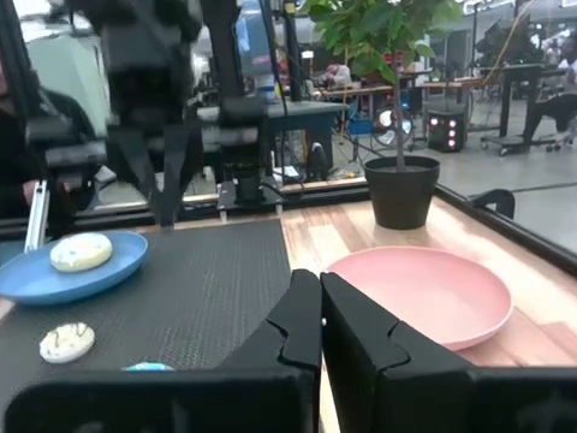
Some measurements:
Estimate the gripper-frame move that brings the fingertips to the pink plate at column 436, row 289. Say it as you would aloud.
Sixteen centimetres right, seventeen centimetres down and twenty-nine centimetres forward.
